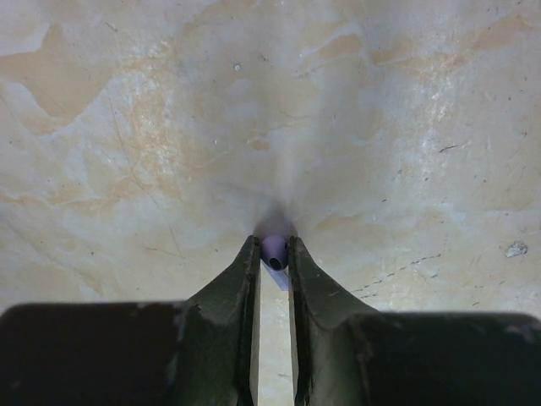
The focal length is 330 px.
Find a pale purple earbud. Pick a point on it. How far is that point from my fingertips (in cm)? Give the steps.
Where the fingertips would meet: pixel (276, 246), depth ≈ 14.9 cm
Pale purple earbud: pixel (273, 245), depth ≈ 14.5 cm
Ahead = object depth - fingertip depth = 14.5 - 14.9 = -0.4 cm
Right of the fingertips ≈ -0.2 cm
Down from the fingertips ≈ -0.1 cm
Straight-line distance = sqrt(ahead^2 + right^2 + down^2) = sqrt((-0.4)^2 + (-0.2)^2 + (-0.1)^2) = 0.5 cm
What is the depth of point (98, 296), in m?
0.18
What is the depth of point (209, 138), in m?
0.13
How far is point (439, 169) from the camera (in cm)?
12.9
